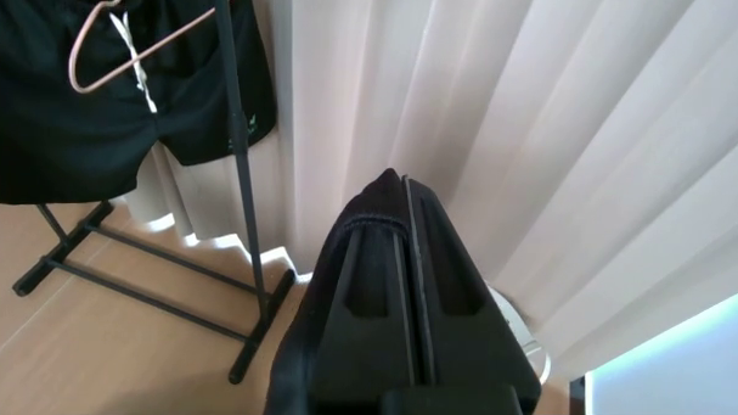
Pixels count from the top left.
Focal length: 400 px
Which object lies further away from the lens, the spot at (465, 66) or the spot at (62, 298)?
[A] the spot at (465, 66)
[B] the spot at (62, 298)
B
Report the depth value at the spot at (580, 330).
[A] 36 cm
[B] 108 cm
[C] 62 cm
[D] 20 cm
B
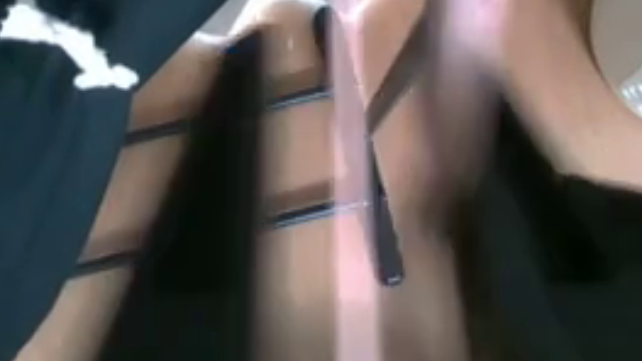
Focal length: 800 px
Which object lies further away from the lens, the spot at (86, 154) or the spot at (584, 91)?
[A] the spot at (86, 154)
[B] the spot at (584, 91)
B
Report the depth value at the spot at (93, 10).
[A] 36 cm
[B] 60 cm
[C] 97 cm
A
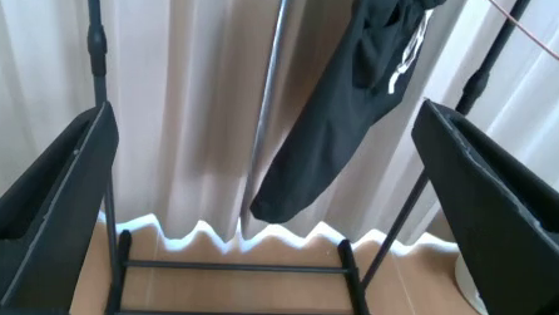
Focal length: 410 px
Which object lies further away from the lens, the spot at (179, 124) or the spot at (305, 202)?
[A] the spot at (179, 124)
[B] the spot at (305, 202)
A
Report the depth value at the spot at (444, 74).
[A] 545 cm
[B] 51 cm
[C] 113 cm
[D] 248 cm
C
